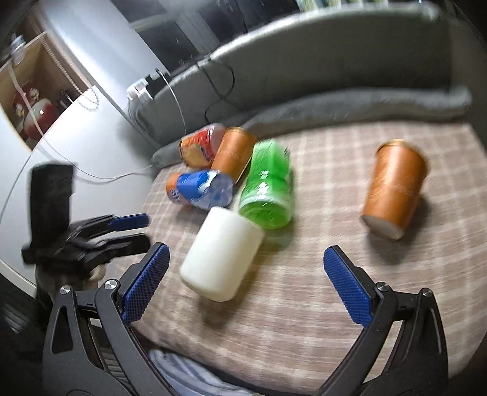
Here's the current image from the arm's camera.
Q1. For the plain white cup at (222, 252), is its width over 2 in?
A1. Yes

Q2. Camera-to-orange cup at (232, 158) range in inches? Number only.
A2. 12.3

Q3. How far are the orange cup at (232, 158) and the plain white cup at (222, 252) from each other in inches? Number only.
A3. 6.8

Q4. I want to know how far the plain white cup at (222, 252) is from the camera. I need it in inches. Number only.
A4. 7.4

